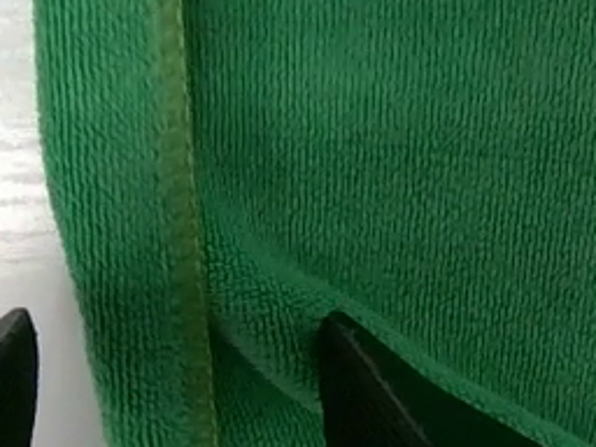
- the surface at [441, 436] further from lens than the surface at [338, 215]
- no
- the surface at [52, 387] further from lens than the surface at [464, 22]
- yes
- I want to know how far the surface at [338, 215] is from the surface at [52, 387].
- about 0.064 m
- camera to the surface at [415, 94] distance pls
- about 0.143 m
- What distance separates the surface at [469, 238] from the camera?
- about 0.150 m
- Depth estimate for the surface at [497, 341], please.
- about 0.154 m
